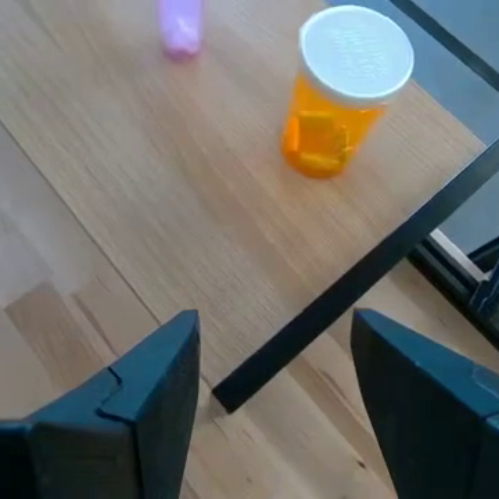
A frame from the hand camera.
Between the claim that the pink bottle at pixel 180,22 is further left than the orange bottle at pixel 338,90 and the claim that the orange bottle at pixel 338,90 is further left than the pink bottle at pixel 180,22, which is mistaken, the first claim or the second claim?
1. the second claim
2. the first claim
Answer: 1
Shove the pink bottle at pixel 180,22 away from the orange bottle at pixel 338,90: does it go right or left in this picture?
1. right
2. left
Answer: 2
